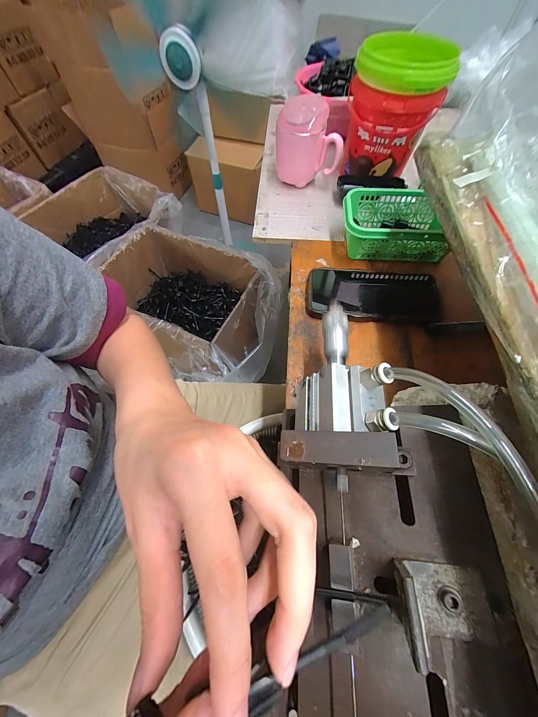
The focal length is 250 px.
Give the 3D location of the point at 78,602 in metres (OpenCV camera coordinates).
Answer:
(-0.210, 0.269, 0.275)

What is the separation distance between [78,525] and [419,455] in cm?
31.0

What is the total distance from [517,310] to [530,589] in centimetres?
17.7

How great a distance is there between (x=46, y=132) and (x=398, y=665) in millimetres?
2577

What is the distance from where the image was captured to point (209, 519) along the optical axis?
9.4 centimetres

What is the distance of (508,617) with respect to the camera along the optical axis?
0.485ft

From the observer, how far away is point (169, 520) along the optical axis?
0.114 m

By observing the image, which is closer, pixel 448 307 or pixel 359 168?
pixel 448 307

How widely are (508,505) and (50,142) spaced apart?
2.554 meters

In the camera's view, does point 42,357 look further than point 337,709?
Yes

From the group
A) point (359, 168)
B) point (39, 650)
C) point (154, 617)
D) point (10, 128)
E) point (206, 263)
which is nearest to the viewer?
point (154, 617)

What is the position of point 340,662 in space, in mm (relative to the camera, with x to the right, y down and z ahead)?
(46, 195, 161)

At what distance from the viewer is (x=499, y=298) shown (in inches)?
6.29

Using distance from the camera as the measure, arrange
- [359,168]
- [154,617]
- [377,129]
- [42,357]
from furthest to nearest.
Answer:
1. [359,168]
2. [377,129]
3. [42,357]
4. [154,617]

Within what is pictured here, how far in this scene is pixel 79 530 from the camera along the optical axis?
23.8 centimetres

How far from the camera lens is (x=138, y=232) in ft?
2.625

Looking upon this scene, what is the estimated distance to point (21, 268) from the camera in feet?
0.558

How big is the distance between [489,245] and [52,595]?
46.7cm

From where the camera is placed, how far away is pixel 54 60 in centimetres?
123.3

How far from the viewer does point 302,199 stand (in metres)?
0.435

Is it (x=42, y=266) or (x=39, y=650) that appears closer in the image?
(x=42, y=266)

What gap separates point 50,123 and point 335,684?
8.525 feet

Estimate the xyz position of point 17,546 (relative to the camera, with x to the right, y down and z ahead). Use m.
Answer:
(-0.166, 0.124, 0.166)
